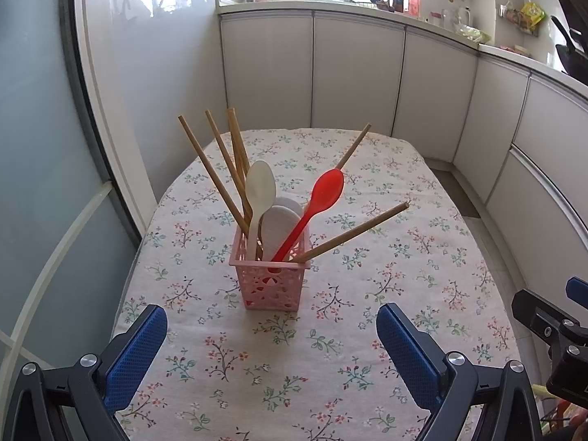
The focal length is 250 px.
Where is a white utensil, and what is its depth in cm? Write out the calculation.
Pixel: (279, 220)
Opposite edges: (261, 223), (284, 240)
Apparent size = sqrt((284 - 261)^2 + (240 - 223)^2) = 29 px
Physical size: about 3.0 cm
Depth = focal length * physical size / apparent size = 250 * 3.0 / 29 = 25.9 cm
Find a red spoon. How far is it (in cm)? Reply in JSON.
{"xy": [327, 190], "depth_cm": 23.3}
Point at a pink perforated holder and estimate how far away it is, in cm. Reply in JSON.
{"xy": [267, 284], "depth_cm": 26.6}
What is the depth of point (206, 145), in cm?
95.0
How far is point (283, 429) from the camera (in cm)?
20.5
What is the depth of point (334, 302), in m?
0.317
